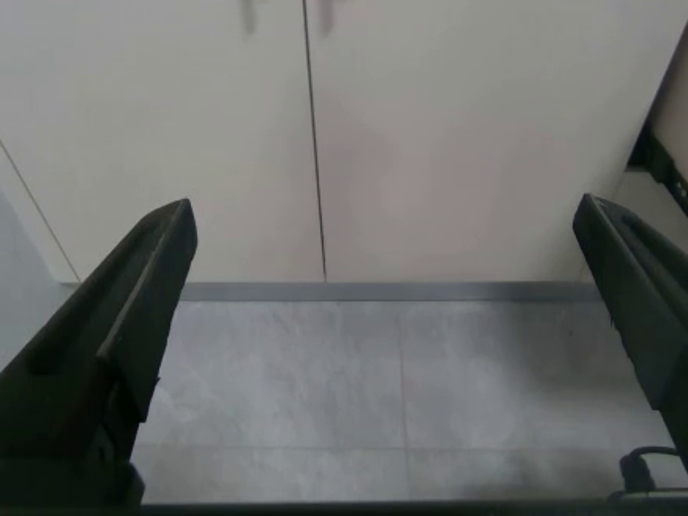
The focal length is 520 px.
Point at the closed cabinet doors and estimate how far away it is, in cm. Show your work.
Pixel: (321, 106)
Edges: (314, 114), (646, 114)
Apparent size = 646 - 314 = 332 px
Physical size: about 40.2 cm
Distance = focal length * physical size / apparent size = 520 * 40.2 / 332 = 63.0 cm
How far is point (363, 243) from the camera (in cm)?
79.2
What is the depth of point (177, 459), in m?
0.759
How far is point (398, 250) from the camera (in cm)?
80.1
